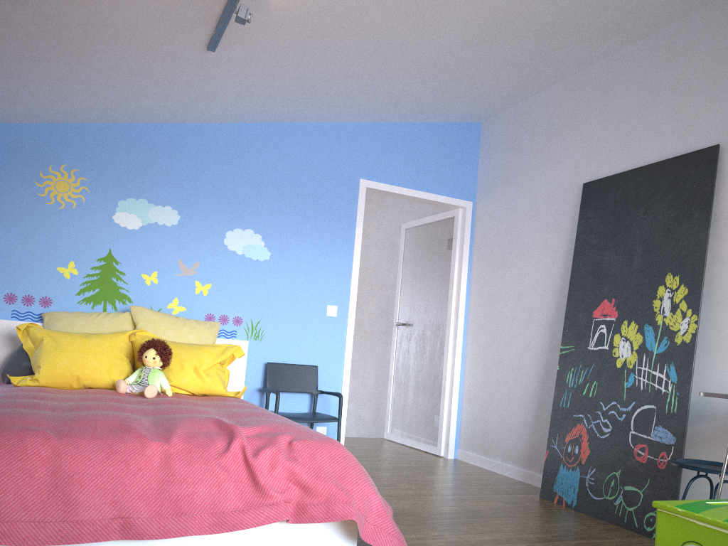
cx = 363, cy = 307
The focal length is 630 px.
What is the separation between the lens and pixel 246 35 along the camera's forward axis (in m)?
3.07

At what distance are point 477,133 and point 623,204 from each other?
6.20 feet

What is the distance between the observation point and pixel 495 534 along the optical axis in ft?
9.68

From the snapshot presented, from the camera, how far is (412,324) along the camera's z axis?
18.9 feet

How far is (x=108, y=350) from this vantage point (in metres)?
3.47

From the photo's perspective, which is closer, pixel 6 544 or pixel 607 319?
pixel 6 544

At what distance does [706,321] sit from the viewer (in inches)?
127

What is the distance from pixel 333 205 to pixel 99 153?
5.41 ft

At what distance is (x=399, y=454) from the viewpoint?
16.7ft

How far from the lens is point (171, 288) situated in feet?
14.0

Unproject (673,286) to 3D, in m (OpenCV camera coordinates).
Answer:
(1.62, -0.11, 3.30)

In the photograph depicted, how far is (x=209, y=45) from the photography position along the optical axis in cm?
310

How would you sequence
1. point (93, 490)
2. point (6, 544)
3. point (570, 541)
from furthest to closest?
point (570, 541) > point (93, 490) > point (6, 544)

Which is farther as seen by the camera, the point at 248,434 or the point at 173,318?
the point at 173,318

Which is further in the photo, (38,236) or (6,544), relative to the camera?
(38,236)

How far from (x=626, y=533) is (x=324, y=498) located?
69.8 inches

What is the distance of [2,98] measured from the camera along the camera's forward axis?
3.48 metres

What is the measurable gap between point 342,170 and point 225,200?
0.94m

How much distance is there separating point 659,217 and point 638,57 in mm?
1080

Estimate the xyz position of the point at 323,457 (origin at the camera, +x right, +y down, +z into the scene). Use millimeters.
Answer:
(-157, 575, 2414)

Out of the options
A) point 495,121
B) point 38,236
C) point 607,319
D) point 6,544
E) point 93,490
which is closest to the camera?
point 6,544

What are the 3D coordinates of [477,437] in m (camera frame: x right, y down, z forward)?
(0.89, 1.01, 4.92)

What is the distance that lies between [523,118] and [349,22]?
2175mm
